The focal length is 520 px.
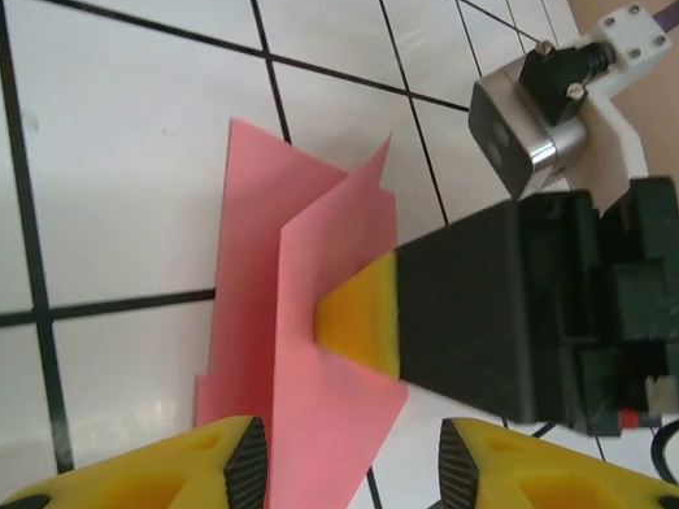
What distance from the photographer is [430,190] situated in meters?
0.277

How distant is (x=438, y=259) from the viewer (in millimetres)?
140

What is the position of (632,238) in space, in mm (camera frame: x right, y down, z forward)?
(75, -4, 130)

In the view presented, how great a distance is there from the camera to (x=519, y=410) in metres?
0.126

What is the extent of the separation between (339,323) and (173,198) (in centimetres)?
6.9

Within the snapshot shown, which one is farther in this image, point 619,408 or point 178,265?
point 178,265

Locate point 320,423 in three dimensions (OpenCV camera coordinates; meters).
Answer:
(-0.007, 0.060, 0.181)

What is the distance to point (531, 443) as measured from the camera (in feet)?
0.255

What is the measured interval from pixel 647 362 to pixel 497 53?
0.334 m

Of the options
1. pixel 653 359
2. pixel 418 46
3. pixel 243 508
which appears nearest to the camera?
pixel 243 508

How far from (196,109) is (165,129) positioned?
0.65 inches

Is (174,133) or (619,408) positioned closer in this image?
(619,408)

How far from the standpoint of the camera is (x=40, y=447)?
12.5cm

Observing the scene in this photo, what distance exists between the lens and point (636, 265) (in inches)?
4.88

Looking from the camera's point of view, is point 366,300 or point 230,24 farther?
point 230,24

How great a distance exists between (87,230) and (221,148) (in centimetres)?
6.0

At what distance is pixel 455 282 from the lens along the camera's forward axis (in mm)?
137

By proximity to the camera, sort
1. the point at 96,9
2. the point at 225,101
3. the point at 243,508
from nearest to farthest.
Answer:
the point at 243,508, the point at 96,9, the point at 225,101

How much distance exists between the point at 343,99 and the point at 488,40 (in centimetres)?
20.9

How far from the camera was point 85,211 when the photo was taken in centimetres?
14.9

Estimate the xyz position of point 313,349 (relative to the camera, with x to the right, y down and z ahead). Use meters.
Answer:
(-0.008, 0.031, 0.169)

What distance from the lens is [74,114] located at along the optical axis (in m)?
0.155

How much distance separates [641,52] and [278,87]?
13.6 centimetres
